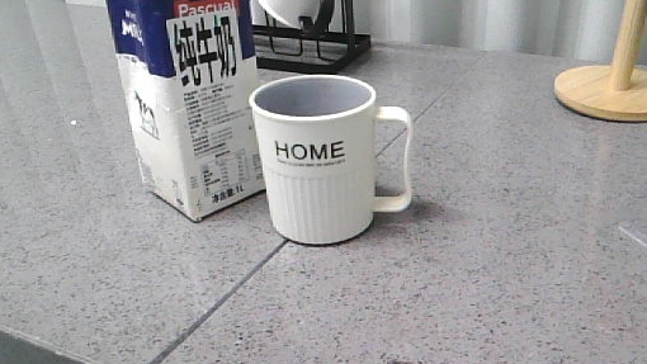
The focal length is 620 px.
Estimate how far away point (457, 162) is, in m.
0.543
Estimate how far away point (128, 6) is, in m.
0.390
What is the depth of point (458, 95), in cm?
67.9
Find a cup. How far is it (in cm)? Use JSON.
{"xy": [316, 159], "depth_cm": 39.8}
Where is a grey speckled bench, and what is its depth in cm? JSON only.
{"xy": [589, 311], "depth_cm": 37.5}
